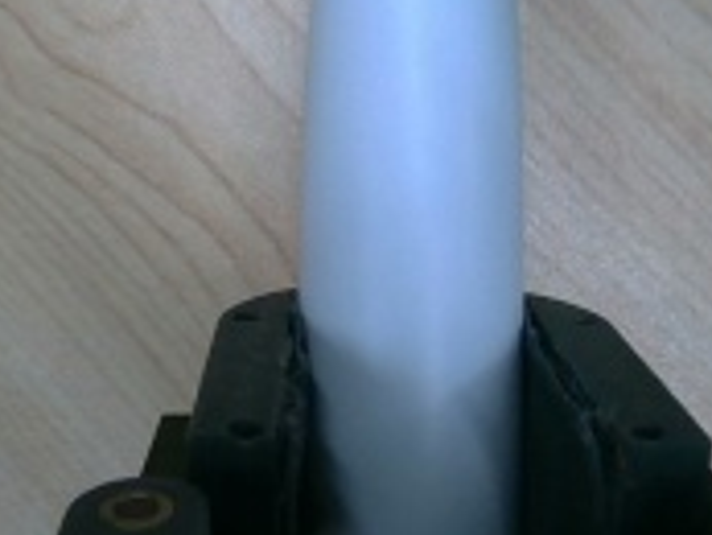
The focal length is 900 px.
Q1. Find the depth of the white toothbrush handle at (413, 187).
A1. It's about 3.4 in away.

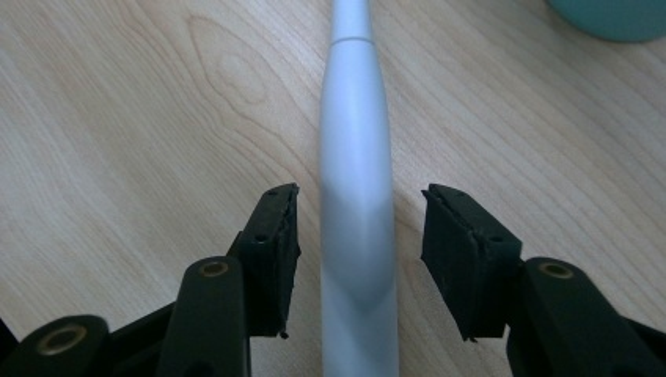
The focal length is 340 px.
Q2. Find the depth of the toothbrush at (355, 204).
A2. It's about 4.3 in away.

